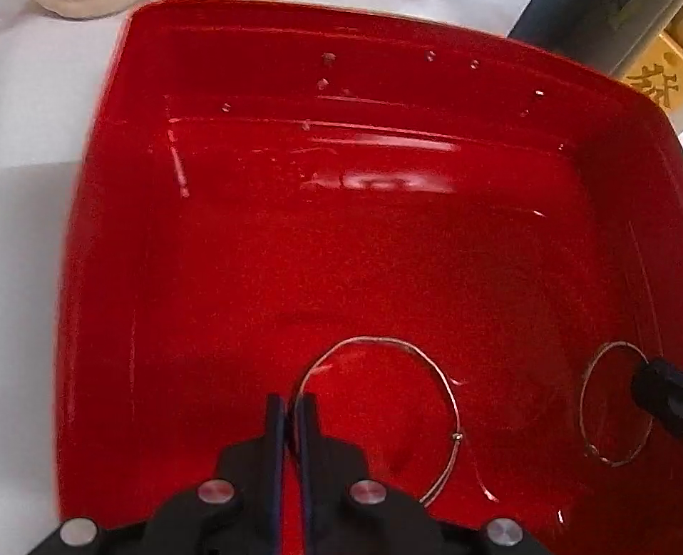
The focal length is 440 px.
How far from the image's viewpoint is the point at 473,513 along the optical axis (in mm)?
148

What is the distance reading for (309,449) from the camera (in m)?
0.09

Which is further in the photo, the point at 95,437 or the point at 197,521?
the point at 95,437

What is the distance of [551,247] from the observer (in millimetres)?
203

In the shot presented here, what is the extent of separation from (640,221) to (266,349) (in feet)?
0.65

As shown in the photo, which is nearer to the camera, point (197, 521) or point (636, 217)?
point (197, 521)

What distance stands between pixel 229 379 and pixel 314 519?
8.1 centimetres

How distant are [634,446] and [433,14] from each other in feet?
0.94

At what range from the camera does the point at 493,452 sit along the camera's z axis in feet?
0.52

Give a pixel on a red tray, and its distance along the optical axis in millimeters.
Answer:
(358, 67), 163 millimeters

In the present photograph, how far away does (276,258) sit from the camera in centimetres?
16.6

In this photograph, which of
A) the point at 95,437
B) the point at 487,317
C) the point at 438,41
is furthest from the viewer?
the point at 487,317

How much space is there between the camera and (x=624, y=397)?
18.4 cm

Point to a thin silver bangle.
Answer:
(383,339)

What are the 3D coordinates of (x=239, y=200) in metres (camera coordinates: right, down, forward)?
(-0.041, -0.032, 0.172)

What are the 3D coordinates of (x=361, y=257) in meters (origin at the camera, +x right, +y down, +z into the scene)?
(0.008, -0.008, 0.175)

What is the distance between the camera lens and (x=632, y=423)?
18.0 cm

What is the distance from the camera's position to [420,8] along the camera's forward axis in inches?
10.11

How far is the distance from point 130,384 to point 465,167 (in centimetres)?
17.6
